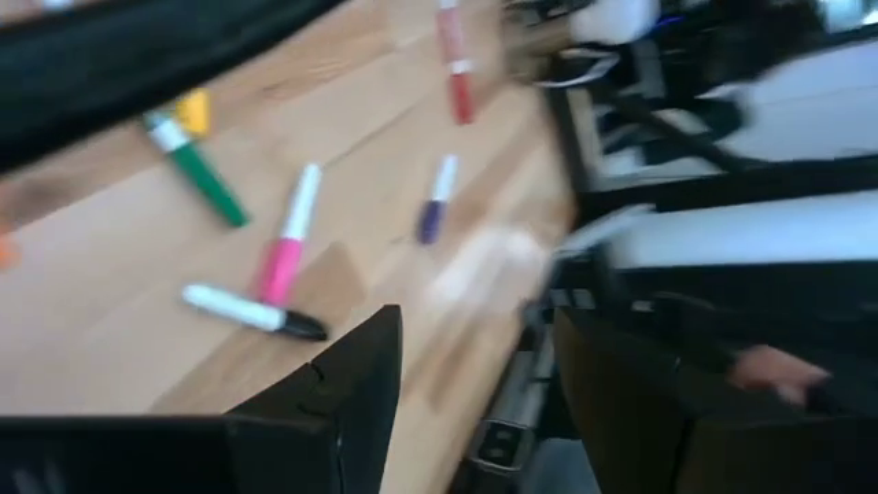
In a right-to-left scan of the image, is the pink marker at x=279, y=275 met after or before the midpoint?
After
Does the pink marker at x=279, y=275 fall inside the right half of the frame?
No
